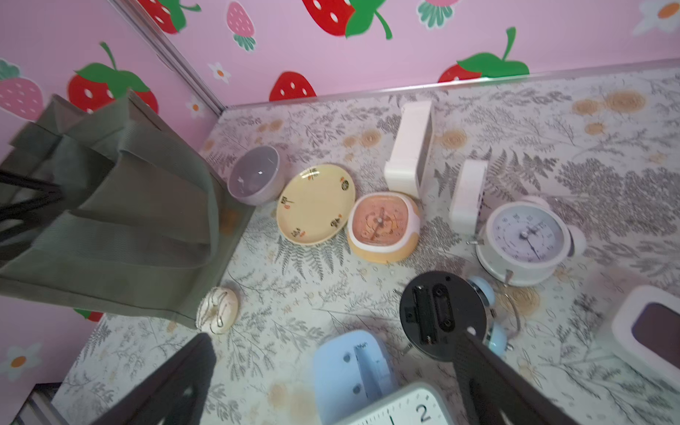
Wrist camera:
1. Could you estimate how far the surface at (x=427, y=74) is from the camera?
0.496 m
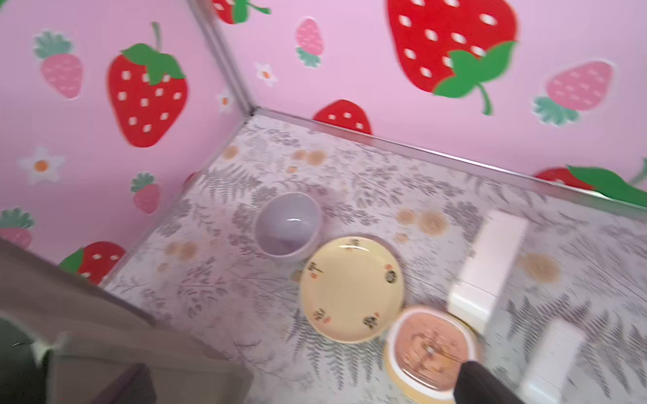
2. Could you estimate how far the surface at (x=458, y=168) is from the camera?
0.571 m
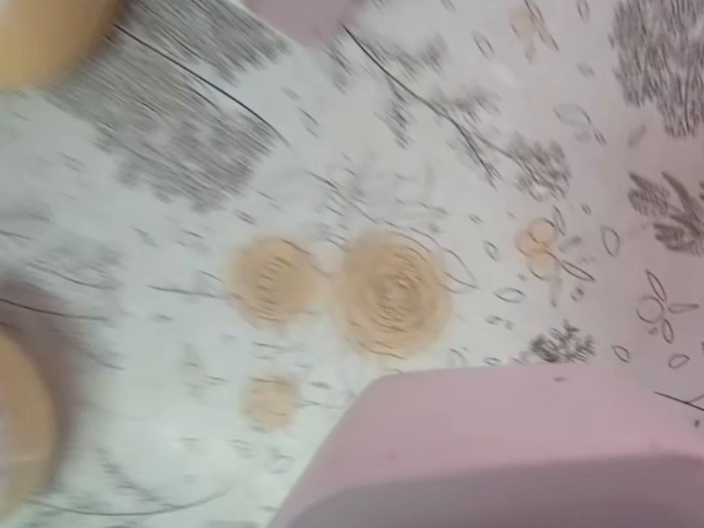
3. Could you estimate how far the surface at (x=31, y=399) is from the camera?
0.228 m
